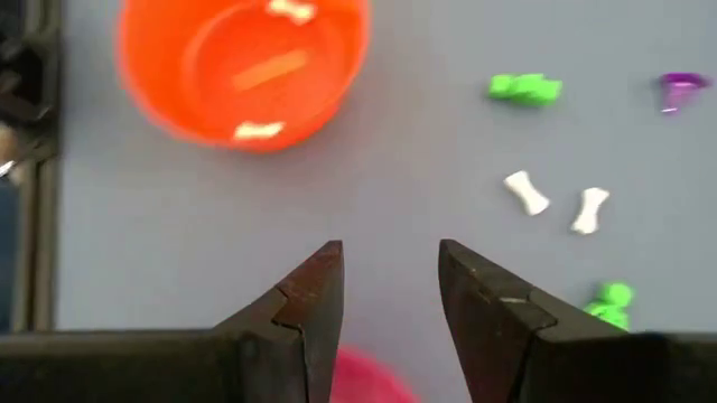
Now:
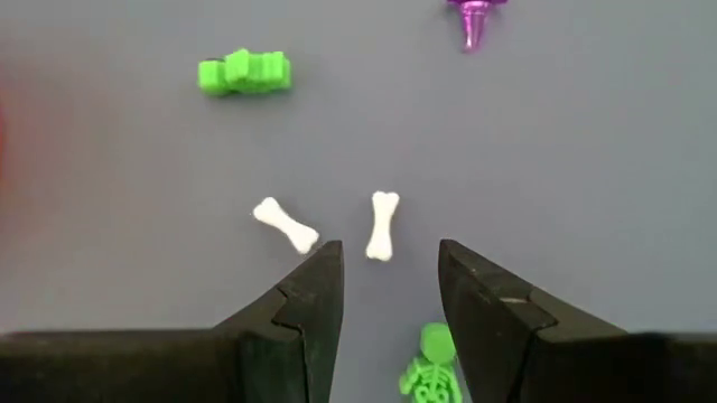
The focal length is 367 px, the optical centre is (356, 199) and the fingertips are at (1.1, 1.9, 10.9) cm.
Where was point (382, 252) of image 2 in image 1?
[587, 228]
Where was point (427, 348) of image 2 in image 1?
[609, 295]
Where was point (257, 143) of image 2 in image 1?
[516, 136]
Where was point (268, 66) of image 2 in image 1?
[548, 89]
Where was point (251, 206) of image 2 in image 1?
[505, 175]
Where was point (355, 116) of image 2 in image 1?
[586, 135]
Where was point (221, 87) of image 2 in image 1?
[507, 94]
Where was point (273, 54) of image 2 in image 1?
[555, 82]
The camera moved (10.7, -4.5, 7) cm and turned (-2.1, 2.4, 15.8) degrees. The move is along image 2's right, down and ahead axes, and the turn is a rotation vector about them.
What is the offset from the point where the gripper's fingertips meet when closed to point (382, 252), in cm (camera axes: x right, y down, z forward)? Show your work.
Match in image 1: (587, 228)
Lens distortion: small
Corrected for the turn = (587, 228) rotated by (2.1, -2.4, -15.8) degrees = (564, 154)
Disparity in x = 564 - 382 = 182 px
Pixels from centre = 564 - 356 = 208 px
Depth = (focal length * move right - pixels from centre * move ahead) / disparity = (367 * 10.7 - 208 * 7) / 182 = (3926.9 - 1456) / 182 = 2470.9 / 182 = 13.6 cm
Right of the camera = (x - centre x) * depth / focal length = (382 - 356) * 13.6 / 367 = 1.0 cm
Down from the camera = (y - centre y) * depth / focal length = (252 - 199) * 13.6 / 367 = 2.0 cm
From the fingertips = (right, down, depth) - fingertips = (1.0, 2.0, 13.6) - (1.1, 1.9, 10.9) = (-0.1, 0.1, 2.7) cm
Between the fingers? no
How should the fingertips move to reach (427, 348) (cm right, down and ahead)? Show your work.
Match in image 1: (609, 295)
Lens distortion: small
Corrected for the turn = (609, 295) rotated by (2.1, -2.4, -15.8) degrees = (600, 211)
Disparity in x = 600 - 427 = 173 px
Pixels from centre = 600 - 356 = 244 px
Depth = (focal length * move right - pixels from centre * move ahead) / disparity = (367 * 10.7 - 244 * 7) / 173 = (3926.9 - 1708) / 173 = 2218.9 / 173 = 12.8 cm
Right of the camera = (x - centre x) * depth / focal length = (427 - 356) * 12.8 / 367 = 2.5 cm
Down from the camera = (y - centre y) * depth / focal length = (348 - 199) * 12.8 / 367 = 5.2 cm
From the fingertips = (right, down, depth) - fingertips = (2.5, 5.2, 12.8) - (1.1, 1.9, 10.9) = (1.4, 3.3, 1.9) cm
Between the fingers? no
